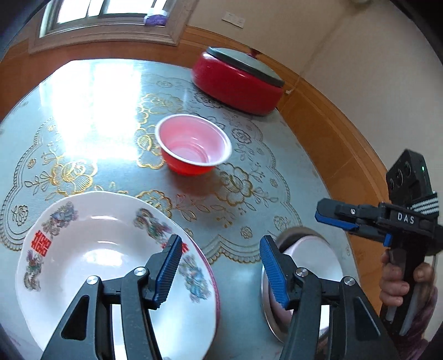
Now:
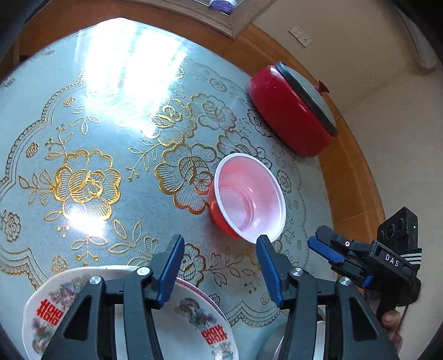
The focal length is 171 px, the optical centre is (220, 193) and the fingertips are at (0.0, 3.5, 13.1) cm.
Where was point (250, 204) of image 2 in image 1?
[200, 148]
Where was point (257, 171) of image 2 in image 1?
[197, 123]
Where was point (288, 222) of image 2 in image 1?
[253, 165]
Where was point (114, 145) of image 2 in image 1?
[89, 142]
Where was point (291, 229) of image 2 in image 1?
[258, 171]
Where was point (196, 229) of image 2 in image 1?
[159, 179]
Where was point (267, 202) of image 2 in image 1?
[214, 144]
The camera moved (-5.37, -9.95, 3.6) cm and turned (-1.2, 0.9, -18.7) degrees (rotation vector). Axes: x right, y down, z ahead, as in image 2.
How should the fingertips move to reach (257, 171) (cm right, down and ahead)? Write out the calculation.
Same point in image 1: (197, 123)
Lens distortion: too large to triangulate
Depth ≈ 23.7 cm
Right of the camera ≈ 5.4 cm
Down from the camera ≈ -3.2 cm
Offset = (right, down, depth) − fingertips = (5.4, -3.2, 23.7) − (0.0, 3.5, 13.1) = (5.4, -6.7, 10.6) cm
Between the fingers? no
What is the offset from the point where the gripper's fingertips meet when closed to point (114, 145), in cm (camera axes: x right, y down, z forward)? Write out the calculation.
Same point in image 1: (89, 142)
Lens distortion: too large to triangulate
Depth ≈ 17.8 cm
Right of the camera ≈ -13.3 cm
Down from the camera ≈ -6.1 cm
Offset = (right, down, depth) − fingertips = (-13.3, -6.1, 17.8) − (0.0, 3.5, 13.1) = (-13.3, -9.6, 4.7) cm
Between the fingers? no
